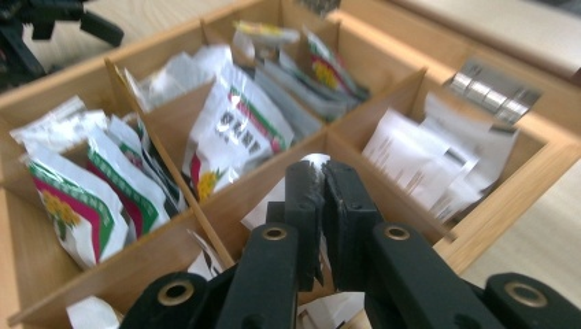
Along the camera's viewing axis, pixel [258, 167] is 13.2 cm out.
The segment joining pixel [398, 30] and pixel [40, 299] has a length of 22.0 cm.
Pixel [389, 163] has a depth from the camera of 15.9 cm.
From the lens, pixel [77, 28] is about 37.0 cm away.
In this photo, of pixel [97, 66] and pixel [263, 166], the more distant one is pixel [97, 66].
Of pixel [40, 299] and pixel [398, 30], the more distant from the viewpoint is pixel [398, 30].
